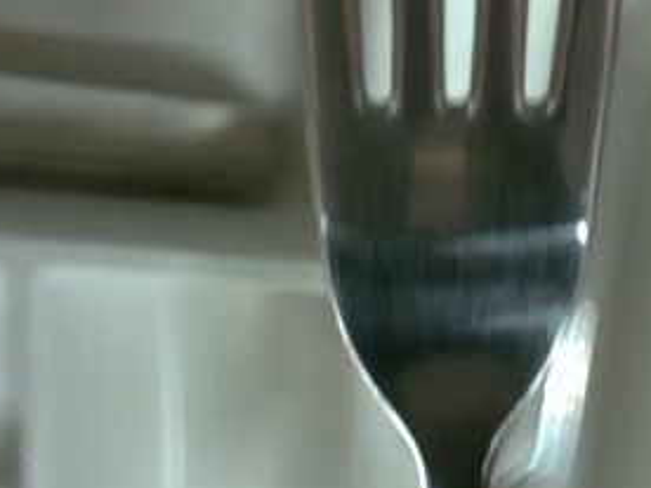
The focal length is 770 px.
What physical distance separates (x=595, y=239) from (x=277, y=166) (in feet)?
0.29

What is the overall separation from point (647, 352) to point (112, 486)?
16.7 cm

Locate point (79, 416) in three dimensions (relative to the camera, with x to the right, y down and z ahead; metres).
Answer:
(-0.074, 0.053, 0.246)

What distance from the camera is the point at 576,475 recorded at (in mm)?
207

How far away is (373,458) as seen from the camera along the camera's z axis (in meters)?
0.22

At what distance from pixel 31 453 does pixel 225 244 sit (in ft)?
0.34

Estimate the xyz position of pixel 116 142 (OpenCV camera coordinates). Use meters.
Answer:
(-0.057, -0.028, 0.226)

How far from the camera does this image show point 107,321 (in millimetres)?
237

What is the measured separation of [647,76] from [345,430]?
0.422 ft

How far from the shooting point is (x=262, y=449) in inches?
9.14

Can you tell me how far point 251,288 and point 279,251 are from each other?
0.073 feet

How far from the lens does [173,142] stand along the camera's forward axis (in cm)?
22.2

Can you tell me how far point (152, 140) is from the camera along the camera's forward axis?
0.733 feet

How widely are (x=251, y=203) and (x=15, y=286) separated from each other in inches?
3.13

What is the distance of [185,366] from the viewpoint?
0.768 ft

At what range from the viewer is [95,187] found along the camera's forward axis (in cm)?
23.0

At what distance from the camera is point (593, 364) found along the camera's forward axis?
7.90 inches

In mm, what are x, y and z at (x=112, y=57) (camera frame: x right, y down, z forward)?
(-57, -51, 221)
